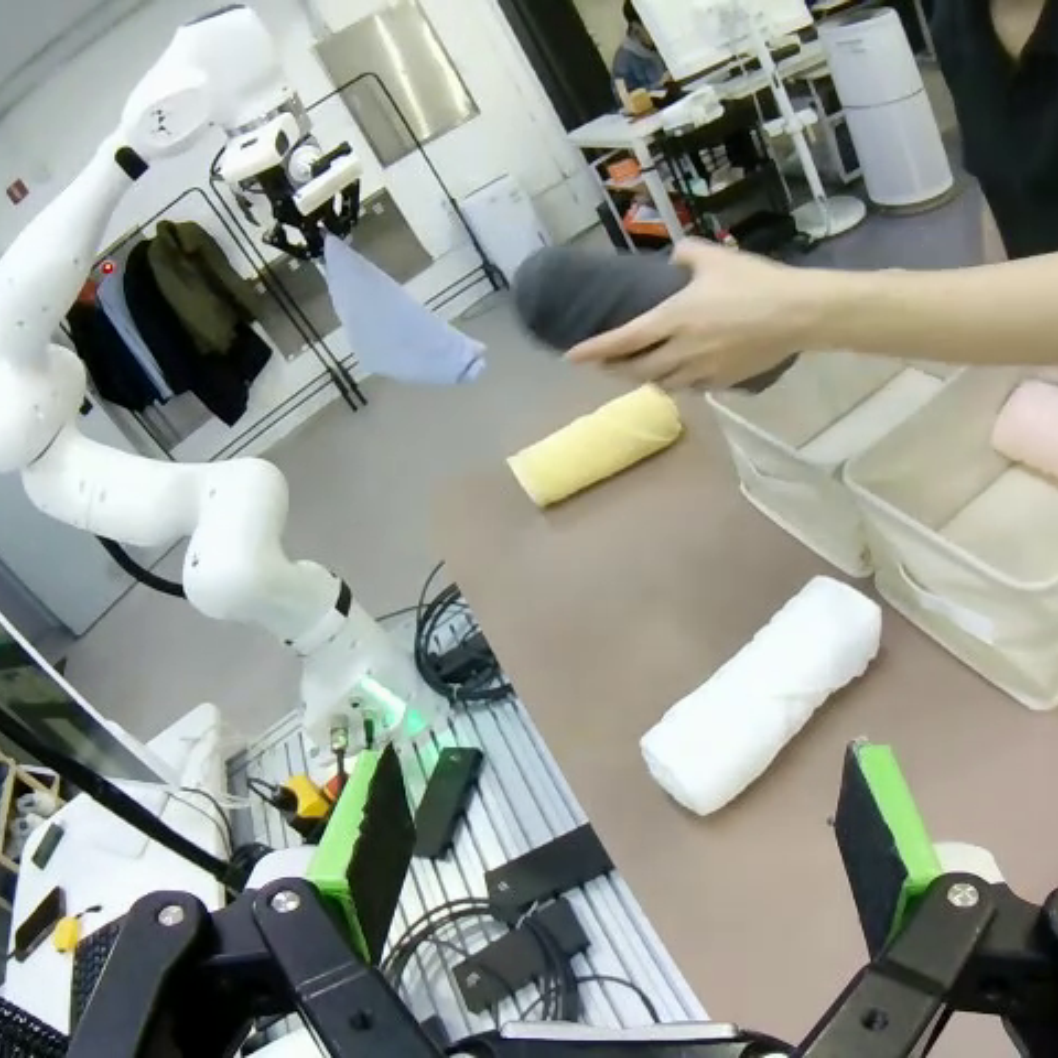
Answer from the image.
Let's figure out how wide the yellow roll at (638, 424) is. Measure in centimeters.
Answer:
8.4 cm
